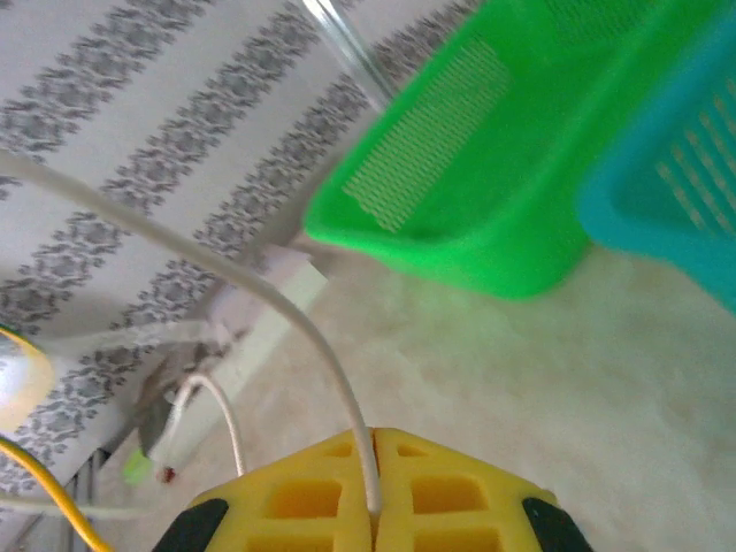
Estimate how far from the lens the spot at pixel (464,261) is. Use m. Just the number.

0.258

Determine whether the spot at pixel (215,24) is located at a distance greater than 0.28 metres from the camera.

yes

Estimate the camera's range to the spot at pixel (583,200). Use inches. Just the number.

7.4

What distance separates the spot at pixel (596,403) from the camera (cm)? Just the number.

23.9

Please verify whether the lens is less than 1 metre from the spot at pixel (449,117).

yes

